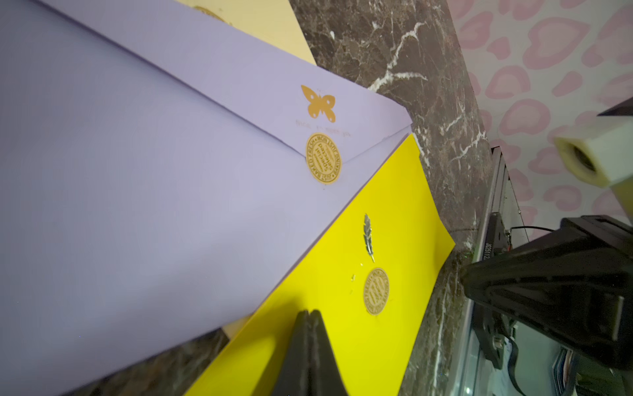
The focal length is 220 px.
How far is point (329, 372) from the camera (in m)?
0.063
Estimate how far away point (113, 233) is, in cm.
6.1
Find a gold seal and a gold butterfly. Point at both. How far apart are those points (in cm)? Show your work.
Gold seal: pixel (324, 161), depth ≈ 11.5 cm
Gold butterfly: pixel (319, 103), depth ≈ 12.0 cm
Gap across the image ≈ 3.0 cm
Depth gap = 12.0 - 11.5 = 0.5 cm
Straight-line distance = √(gap across the image² + depth gap²) = √(3.0² + 0.5²) = 3.0 cm
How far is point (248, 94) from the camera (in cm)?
9.1
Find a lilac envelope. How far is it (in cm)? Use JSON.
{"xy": [165, 205], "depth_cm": 6.9}
